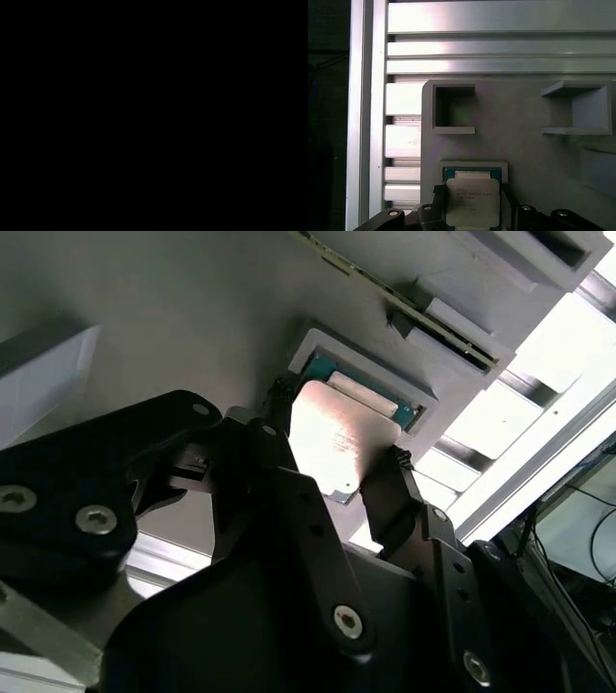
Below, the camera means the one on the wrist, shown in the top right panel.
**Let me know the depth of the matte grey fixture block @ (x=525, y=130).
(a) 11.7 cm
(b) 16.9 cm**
(b) 16.9 cm

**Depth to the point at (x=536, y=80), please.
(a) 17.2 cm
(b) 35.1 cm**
(a) 17.2 cm

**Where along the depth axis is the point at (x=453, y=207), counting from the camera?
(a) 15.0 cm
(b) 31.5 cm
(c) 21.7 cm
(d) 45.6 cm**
(a) 15.0 cm

